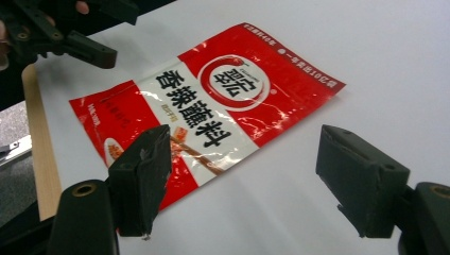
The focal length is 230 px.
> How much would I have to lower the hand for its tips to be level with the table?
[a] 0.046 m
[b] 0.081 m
[b]
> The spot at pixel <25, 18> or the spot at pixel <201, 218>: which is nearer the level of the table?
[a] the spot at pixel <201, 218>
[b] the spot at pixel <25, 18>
[a]
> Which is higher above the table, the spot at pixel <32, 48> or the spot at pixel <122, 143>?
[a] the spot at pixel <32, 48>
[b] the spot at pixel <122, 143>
[a]
